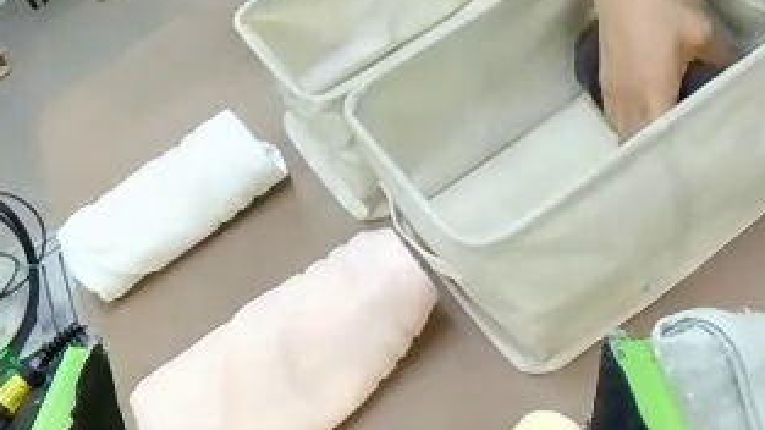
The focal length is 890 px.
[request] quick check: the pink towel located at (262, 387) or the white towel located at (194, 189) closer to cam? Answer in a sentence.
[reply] Looking at the pink towel located at (262, 387) and the white towel located at (194, 189), what sits nearer the lens is the pink towel.
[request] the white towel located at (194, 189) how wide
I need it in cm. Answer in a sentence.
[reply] Edge to edge, the white towel located at (194, 189) spans 8.8 cm.
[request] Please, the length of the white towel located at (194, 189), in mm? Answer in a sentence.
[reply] From one end to the other, the white towel located at (194, 189) is roughly 209 mm.
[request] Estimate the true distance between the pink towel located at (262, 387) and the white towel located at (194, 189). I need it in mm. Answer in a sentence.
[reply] As the crow flies, the pink towel located at (262, 387) to the white towel located at (194, 189) is 256 mm.
